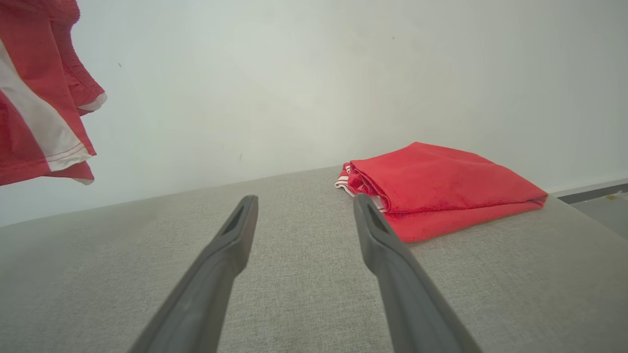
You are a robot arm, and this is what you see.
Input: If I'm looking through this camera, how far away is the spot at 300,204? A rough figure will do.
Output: 13 inches or so.
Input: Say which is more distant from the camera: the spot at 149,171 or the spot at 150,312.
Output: It would be the spot at 149,171.
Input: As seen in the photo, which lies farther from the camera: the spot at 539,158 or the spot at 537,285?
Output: The spot at 539,158 is more distant.
